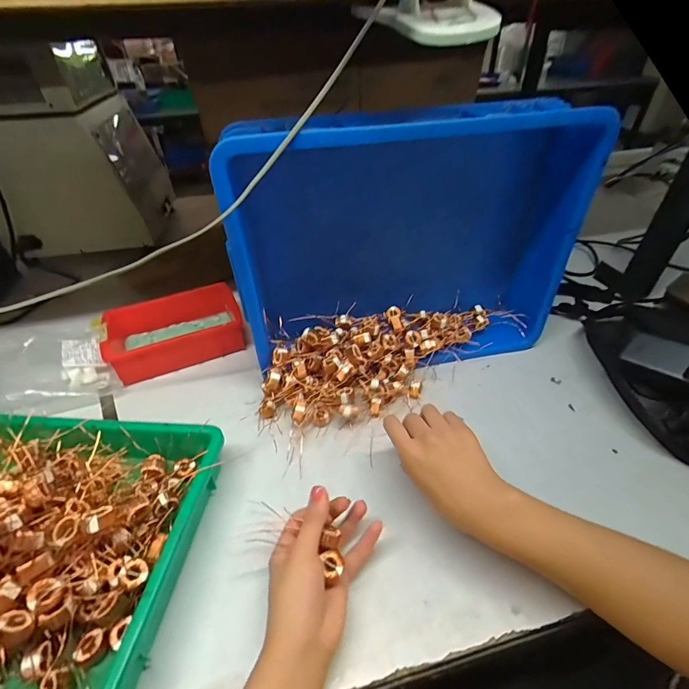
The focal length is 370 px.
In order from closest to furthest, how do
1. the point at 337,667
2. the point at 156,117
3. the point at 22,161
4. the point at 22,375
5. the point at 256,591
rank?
the point at 337,667 → the point at 256,591 → the point at 22,375 → the point at 22,161 → the point at 156,117

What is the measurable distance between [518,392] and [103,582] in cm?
52.0

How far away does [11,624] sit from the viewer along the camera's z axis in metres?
0.28

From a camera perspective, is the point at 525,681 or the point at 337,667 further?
the point at 525,681

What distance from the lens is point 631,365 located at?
485 mm

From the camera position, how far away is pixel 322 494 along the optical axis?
0.33 meters

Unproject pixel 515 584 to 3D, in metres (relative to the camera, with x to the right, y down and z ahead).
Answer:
(0.154, 0.217, 0.330)

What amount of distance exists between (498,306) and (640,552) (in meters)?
0.38

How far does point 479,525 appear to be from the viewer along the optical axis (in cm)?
31.0

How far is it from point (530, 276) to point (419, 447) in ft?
1.11

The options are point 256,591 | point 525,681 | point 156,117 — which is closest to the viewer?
point 256,591

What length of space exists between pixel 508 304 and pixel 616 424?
0.22m

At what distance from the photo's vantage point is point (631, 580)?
0.892 feet

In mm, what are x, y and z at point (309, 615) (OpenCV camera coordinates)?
(-26, 204, 275)

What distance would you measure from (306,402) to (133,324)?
1.221 feet

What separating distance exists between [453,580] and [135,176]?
920 mm

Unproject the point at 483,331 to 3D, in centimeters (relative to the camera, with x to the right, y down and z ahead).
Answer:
(21.4, -1.9, 56.5)

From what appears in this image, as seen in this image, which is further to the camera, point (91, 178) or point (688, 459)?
point (91, 178)

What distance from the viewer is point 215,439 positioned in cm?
40.0

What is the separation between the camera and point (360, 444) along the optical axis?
1.499ft

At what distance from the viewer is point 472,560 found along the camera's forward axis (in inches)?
13.76

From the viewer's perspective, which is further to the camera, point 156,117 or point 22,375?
point 156,117

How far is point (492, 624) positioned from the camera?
318mm
